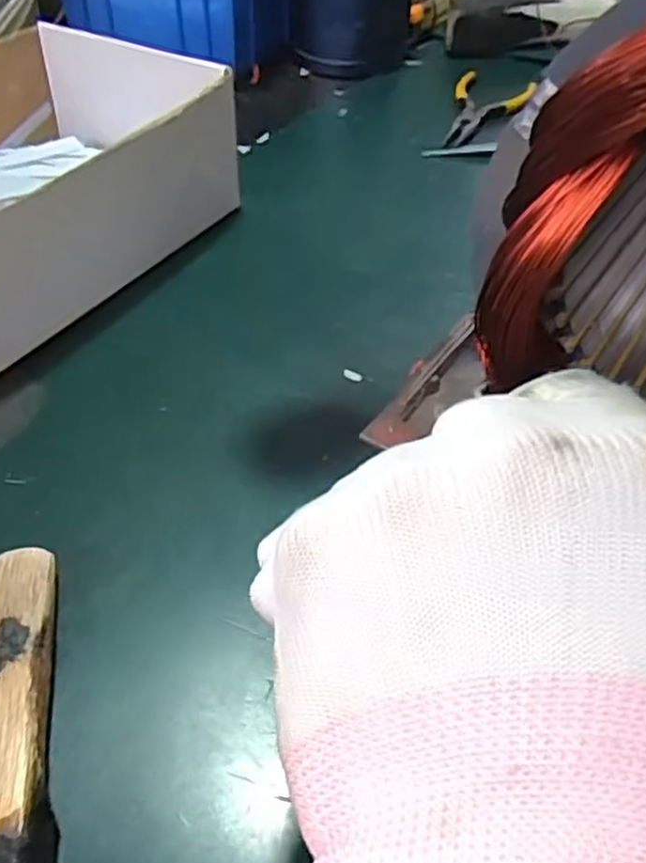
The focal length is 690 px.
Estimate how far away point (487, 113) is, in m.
0.52
